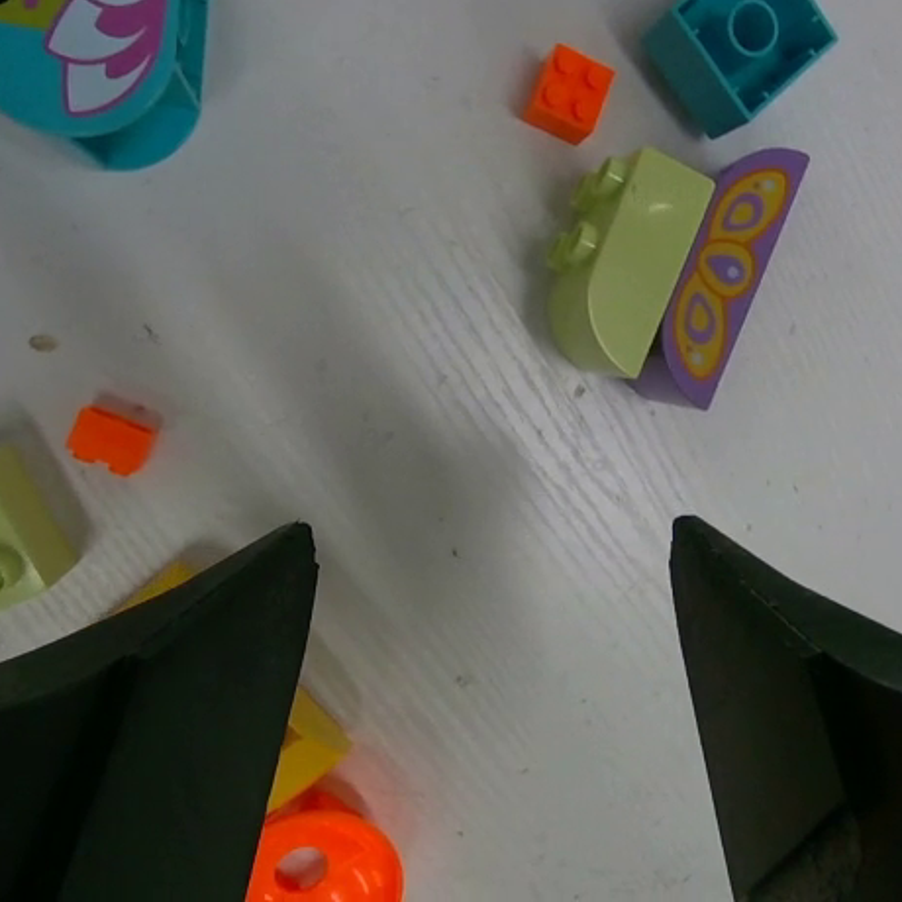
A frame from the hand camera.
For the fingers to line up with the teal brick at (742, 40), the hand should shift 2.4 inches to the right.
For alignment with the purple butterfly brick at (728, 277), the direction of travel is right.
The sideways correction needed to align the end effector with the small orange brick at (565, 93) is 0.6 inches to the right.
For the fingers to line up with the lime curved brick at (624, 255), the hand should shift 1.1 inches to the right.
The fingertips would come level with the small orange brick at (565, 93) after a forward move of 3.7 inches.
